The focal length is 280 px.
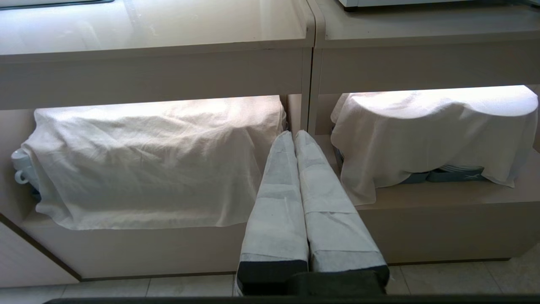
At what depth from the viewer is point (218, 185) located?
0.763 meters

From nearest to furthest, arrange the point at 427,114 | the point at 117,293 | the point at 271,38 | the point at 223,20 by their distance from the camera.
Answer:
the point at 271,38 < the point at 223,20 < the point at 427,114 < the point at 117,293

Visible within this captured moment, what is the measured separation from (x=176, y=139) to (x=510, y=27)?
0.734 metres

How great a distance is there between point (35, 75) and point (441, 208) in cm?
100.1

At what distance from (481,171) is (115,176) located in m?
1.057

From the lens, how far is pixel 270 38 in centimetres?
43.8

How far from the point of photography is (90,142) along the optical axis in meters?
0.759

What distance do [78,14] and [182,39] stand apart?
31.6cm

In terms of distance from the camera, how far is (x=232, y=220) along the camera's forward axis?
0.777 metres

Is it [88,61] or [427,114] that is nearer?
[88,61]

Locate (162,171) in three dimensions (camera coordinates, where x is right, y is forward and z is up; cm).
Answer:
(-30.1, 75.8, -4.6)

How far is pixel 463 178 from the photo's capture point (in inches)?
32.62

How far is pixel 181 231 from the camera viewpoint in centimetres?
82.1

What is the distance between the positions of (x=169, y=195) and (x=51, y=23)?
470 millimetres

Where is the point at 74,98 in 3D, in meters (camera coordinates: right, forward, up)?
(-0.357, 0.497, 0.103)

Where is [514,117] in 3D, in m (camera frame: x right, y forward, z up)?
(0.600, 0.674, 0.093)

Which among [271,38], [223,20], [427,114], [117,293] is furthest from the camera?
[117,293]

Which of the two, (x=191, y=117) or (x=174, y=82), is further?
(x=191, y=117)

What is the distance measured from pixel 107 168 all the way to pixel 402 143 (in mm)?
811

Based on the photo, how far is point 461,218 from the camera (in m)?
0.838

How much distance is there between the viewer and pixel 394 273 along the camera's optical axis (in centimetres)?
103.8

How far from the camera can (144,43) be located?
1.469ft

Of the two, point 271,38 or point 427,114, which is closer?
point 271,38
